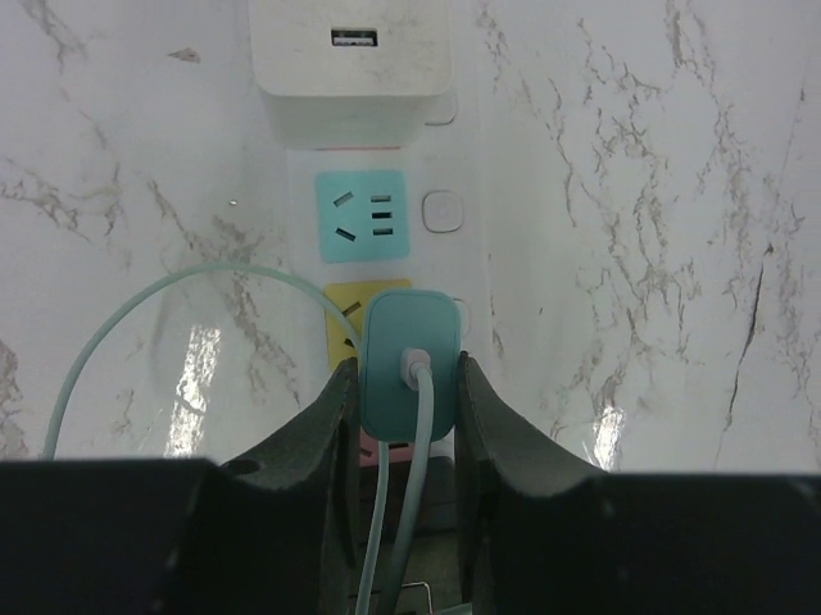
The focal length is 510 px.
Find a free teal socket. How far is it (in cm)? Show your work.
Pixel: (363, 204)
Edge pixels: (359, 172), (364, 261)
Span in pixels = √((364 − 359)² + (261 − 172)²) = 89 px
Physical span ≈ 3.9 cm
Depth = focal length × physical span / span in pixels = 510 × 3.9 / 89 = 22.3 cm
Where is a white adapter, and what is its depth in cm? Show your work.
Pixel: (354, 71)
Edge pixels: (255, 74), (450, 74)
Span in pixels = 450 − 255 = 195 px
Physical span ≈ 6.5 cm
Depth = focal length × physical span / span in pixels = 510 × 6.5 / 195 = 17.0 cm
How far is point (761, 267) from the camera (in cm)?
26.3
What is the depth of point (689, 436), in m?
0.258
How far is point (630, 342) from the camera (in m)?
0.249
